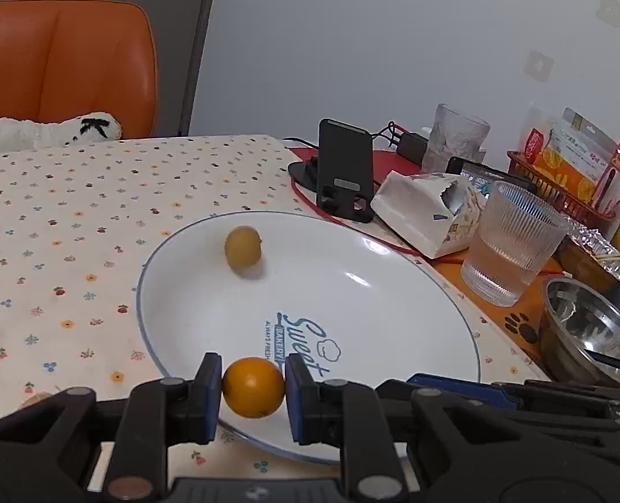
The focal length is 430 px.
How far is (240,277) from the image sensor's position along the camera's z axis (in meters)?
0.29

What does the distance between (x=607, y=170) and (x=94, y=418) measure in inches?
29.18

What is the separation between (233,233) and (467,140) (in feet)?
1.21

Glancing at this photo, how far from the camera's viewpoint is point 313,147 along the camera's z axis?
605 millimetres

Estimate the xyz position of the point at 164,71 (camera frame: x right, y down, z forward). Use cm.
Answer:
(-58.5, -75.9, 158.5)

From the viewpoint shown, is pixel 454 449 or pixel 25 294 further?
pixel 25 294

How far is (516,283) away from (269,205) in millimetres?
256

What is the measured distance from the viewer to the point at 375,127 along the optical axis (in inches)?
41.35

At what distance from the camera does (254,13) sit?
1329 millimetres

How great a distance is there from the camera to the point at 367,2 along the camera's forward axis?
978mm

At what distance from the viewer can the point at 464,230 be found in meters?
0.42

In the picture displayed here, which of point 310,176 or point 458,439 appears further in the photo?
point 310,176

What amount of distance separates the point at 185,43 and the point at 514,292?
1.65 metres

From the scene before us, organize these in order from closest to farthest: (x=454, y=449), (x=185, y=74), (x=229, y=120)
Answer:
(x=454, y=449)
(x=229, y=120)
(x=185, y=74)

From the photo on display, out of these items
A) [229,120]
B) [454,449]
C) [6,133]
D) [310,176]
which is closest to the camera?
[454,449]

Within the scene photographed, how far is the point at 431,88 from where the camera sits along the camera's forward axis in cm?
90.2

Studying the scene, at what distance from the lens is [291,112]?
127.7cm

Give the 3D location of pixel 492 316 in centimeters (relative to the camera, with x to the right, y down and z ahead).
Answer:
(17.2, 5.9, 37.1)

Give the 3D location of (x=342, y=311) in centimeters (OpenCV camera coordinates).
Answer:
(2.3, 4.2, 29.6)

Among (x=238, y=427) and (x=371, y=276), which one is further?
(x=371, y=276)

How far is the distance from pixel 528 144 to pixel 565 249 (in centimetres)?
29.3

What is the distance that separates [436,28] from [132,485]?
1020mm

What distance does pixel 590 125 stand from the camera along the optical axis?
24.18 inches
